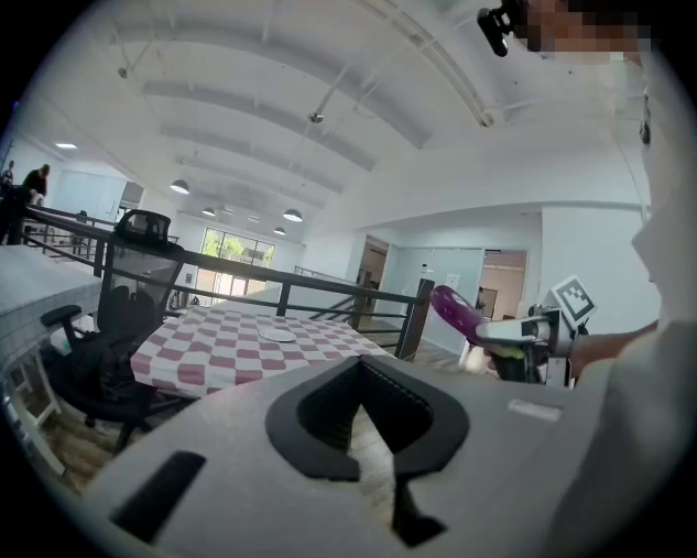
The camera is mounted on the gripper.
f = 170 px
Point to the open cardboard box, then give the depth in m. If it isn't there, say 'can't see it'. can't see it
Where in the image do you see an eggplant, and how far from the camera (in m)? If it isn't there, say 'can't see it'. (459, 308), 0.21 m
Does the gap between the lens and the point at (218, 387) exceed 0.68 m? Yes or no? No.
